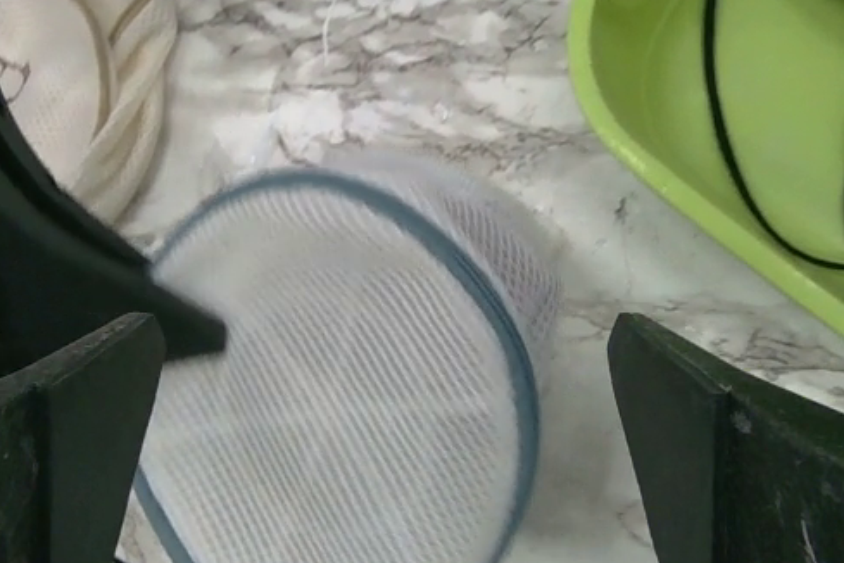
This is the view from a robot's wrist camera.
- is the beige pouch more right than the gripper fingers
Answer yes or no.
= no
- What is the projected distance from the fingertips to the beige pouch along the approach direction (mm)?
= 267
